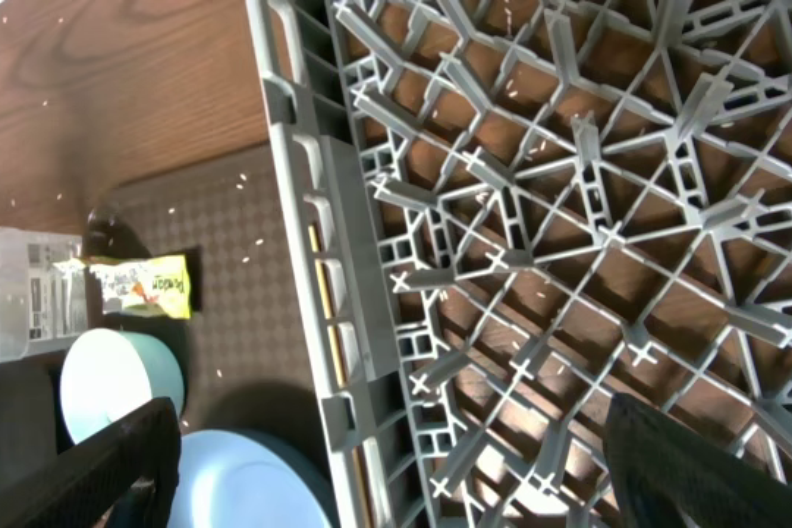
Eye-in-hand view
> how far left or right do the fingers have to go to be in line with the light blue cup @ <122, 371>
About 10.1in left.
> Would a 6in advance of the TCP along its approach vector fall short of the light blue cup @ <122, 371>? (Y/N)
Y
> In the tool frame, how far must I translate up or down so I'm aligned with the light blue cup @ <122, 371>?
Go 8.1in down.
